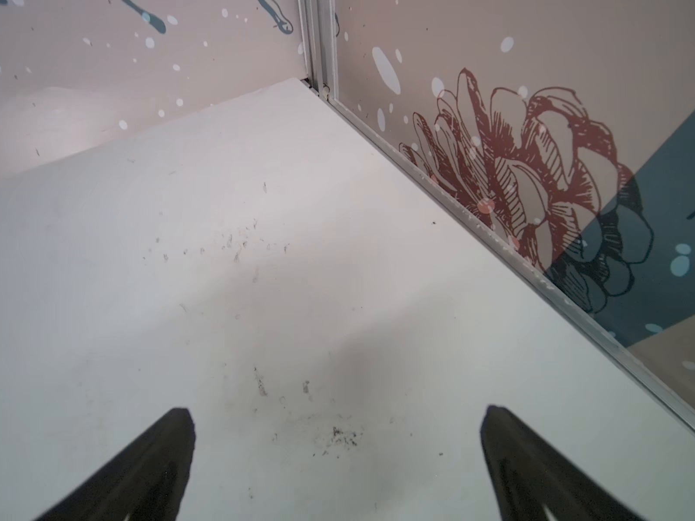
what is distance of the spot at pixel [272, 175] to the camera Its depth is about 34.0 centimeters.
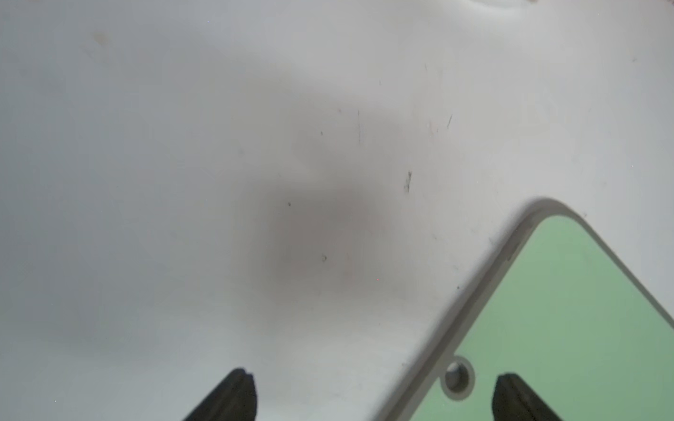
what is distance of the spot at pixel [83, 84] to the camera Its depth is about 16.2 centimeters.
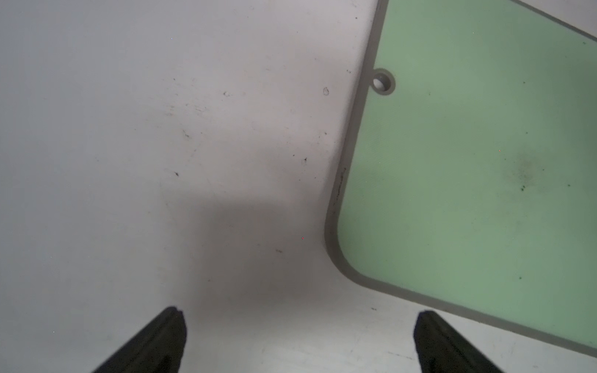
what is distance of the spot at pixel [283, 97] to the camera Its depth is about 15.5 centimeters.
